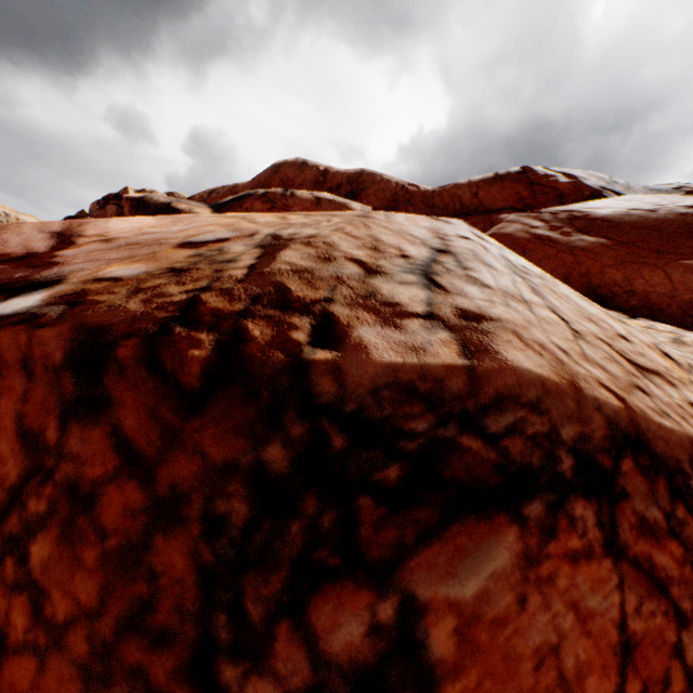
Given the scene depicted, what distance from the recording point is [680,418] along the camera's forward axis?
359 cm

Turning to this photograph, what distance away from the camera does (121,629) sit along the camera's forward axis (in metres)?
1.85

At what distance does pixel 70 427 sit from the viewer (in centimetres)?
217

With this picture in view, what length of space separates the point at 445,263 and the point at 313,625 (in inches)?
138

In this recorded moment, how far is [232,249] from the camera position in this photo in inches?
147

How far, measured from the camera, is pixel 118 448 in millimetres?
1982

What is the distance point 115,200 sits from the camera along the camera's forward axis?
217ft

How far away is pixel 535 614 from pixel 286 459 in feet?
6.47

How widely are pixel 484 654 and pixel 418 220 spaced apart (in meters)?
4.74

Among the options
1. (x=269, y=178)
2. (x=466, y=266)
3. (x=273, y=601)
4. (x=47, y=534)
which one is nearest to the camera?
(x=273, y=601)

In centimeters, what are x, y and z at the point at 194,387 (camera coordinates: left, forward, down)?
(92, 210, 25)

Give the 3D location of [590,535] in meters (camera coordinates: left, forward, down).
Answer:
(-1.85, 2.63, 1.43)

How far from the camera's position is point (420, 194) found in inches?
637

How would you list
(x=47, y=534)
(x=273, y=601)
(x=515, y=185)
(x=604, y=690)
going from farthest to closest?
(x=515, y=185), (x=604, y=690), (x=47, y=534), (x=273, y=601)

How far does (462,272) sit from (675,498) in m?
2.85

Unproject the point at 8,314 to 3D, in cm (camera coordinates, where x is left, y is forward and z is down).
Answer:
(253, 259, -24)

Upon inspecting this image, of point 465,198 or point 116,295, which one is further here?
point 465,198

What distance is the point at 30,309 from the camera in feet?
8.70

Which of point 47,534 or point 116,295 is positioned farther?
point 116,295

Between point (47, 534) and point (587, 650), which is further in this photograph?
point (587, 650)

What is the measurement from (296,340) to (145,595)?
166 centimetres

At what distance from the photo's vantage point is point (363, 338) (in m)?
2.59

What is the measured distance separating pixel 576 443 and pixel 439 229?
10.7 ft
